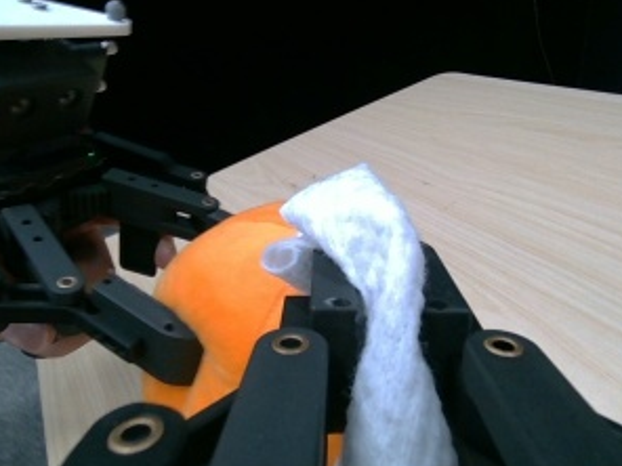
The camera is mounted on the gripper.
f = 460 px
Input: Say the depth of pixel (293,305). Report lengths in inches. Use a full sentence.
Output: Looking through the camera, pixel (293,305) is about 3.5 inches away.
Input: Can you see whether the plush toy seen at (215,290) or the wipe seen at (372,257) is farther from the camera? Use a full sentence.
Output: For the plush toy seen at (215,290) versus the wipe seen at (372,257), the deeper object is the plush toy.
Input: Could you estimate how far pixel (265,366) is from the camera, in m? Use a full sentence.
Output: From the viewpoint of this photo, pixel (265,366) is 0.064 meters away.
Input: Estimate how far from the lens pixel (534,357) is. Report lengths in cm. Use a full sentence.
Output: Along the camera's viewing axis, pixel (534,357) is 6.4 centimeters out.
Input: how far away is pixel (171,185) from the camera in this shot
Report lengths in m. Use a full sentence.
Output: The distance from the camera to pixel (171,185) is 0.200 meters.
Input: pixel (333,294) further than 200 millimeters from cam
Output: No.
